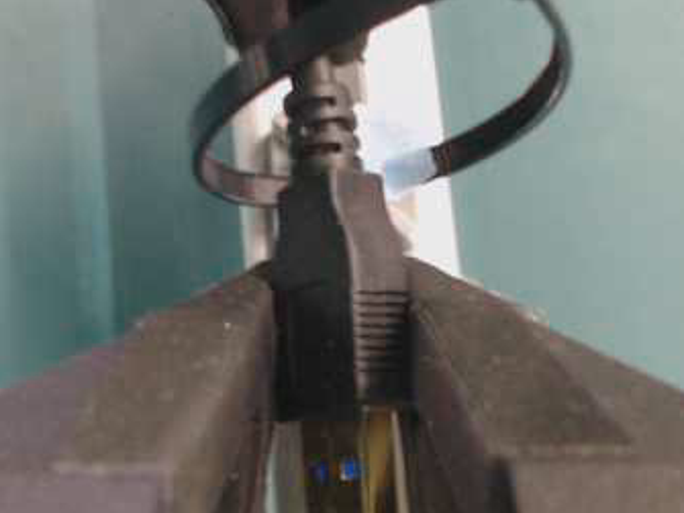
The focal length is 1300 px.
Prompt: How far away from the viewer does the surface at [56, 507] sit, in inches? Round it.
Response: The camera is 3 in from the surface at [56, 507].

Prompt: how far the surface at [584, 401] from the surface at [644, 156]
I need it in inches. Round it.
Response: Roughly 5 in.

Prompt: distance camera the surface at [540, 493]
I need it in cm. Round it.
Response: About 8 cm from the camera.

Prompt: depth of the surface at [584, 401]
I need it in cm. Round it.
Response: Somewhere near 9 cm.

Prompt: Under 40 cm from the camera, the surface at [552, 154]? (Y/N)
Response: Y

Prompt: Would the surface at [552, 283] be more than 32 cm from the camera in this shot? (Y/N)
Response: N

